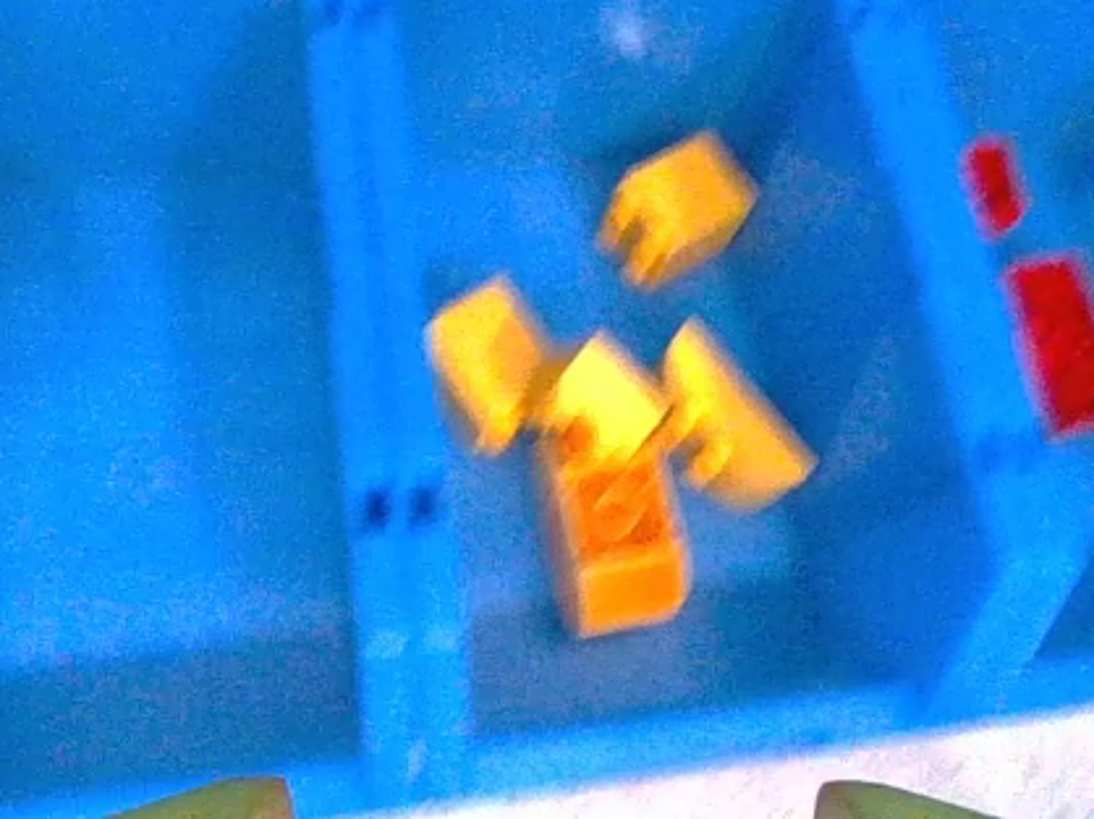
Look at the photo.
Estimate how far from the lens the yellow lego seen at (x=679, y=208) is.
Around 35.3 centimeters
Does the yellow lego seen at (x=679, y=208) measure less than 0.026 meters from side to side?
No
